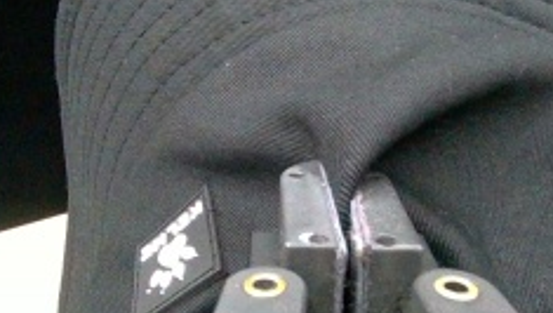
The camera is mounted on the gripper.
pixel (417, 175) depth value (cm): 10.7
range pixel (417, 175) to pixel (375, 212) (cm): 2.4
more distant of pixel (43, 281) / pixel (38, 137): pixel (38, 137)
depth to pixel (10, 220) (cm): 126.2
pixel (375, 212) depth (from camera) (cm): 8.7
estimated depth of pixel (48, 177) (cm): 126.1
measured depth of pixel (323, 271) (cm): 7.8
